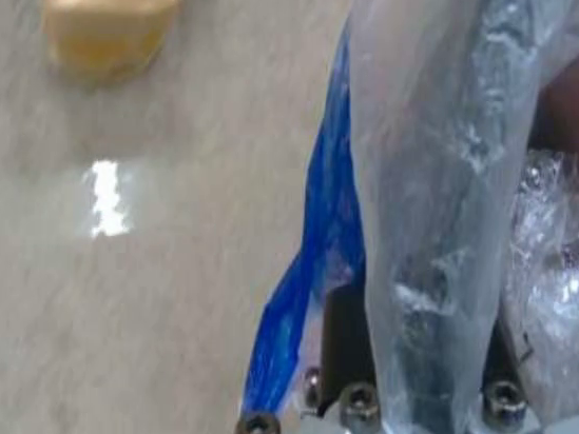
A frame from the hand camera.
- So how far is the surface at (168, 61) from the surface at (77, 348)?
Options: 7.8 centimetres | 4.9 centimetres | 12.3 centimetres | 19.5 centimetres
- 19.5 centimetres
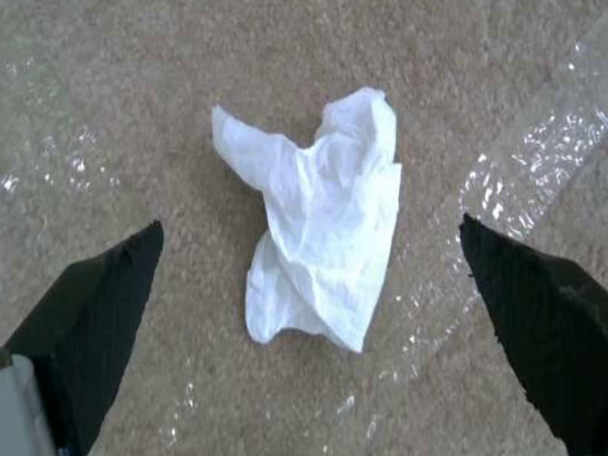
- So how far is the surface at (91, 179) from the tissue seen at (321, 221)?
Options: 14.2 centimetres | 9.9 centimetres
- 9.9 centimetres
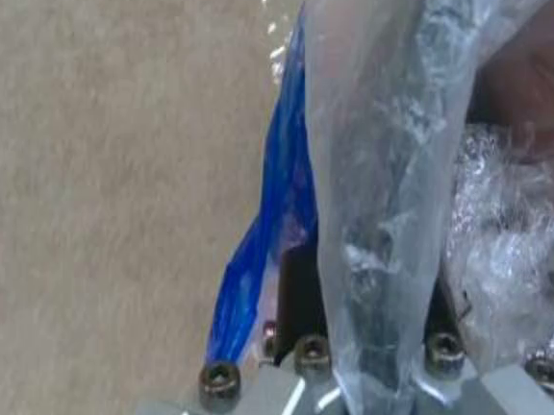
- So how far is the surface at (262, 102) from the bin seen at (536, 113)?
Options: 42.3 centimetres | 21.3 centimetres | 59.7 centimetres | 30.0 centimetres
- 30.0 centimetres
